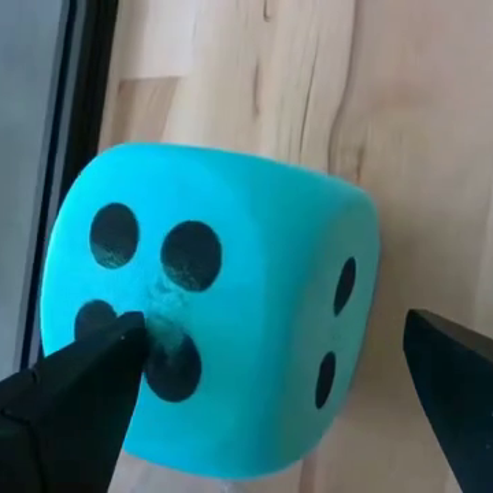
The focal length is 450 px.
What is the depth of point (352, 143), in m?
0.165
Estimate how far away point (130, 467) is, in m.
0.211
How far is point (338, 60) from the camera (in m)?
0.170
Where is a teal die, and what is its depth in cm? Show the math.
Location: (221, 240)
Endpoints: (162, 464), (240, 154)
Size in the image = sqrt((240 - 162)^2 + (464 - 154)^2) = 320 px
Real size ≈ 7.6 cm
Depth = focal length * real size / size in the image = 450 * 7.6 / 320 = 10.7 cm
